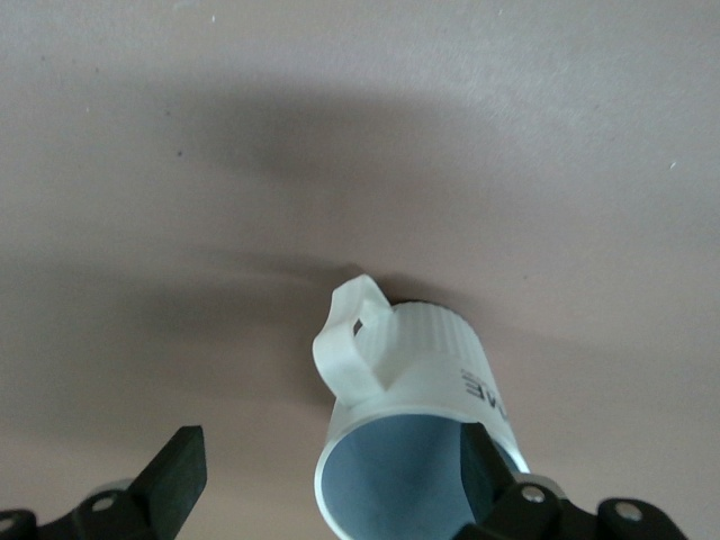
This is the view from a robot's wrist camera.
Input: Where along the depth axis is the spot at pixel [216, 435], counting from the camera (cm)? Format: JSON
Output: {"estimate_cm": 29.3}
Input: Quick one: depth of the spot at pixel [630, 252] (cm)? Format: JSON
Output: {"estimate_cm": 22.0}
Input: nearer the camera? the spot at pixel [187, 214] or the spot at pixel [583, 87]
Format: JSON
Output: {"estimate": "spot at pixel [583, 87]"}
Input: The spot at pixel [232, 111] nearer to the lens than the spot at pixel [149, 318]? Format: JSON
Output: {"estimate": true}
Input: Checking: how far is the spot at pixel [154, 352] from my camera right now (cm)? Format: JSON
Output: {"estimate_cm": 27.3}
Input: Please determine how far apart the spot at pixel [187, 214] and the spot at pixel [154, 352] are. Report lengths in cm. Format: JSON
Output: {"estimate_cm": 9.7}
